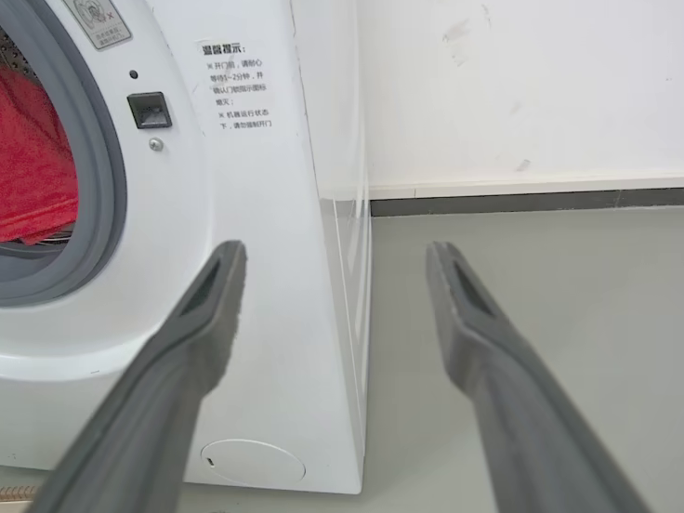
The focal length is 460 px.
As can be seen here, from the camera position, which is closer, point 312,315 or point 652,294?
point 312,315

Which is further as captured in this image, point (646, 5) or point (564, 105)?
point (564, 105)

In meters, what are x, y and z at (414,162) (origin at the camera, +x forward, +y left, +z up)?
(0.926, -0.148, 0.194)

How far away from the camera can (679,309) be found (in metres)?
0.717

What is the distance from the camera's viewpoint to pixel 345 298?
39.9 centimetres

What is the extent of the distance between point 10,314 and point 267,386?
24.9 cm

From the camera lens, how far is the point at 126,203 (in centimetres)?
32.1

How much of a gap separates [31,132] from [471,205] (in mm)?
812

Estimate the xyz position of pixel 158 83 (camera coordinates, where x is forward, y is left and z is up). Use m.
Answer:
(0.260, 0.109, 0.103)

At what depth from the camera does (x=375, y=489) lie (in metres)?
0.561

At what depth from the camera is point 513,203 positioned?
951 millimetres

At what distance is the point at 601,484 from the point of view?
0.060 metres

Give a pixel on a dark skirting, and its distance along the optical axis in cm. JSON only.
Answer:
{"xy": [548, 202], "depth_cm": 93.9}

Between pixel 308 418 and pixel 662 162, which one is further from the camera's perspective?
pixel 662 162

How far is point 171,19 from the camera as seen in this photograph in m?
0.217

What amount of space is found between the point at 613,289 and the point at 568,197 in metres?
0.239

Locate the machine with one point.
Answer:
[256,271]

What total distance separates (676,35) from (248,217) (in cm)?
80.8

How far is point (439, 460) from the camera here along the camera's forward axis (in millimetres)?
581
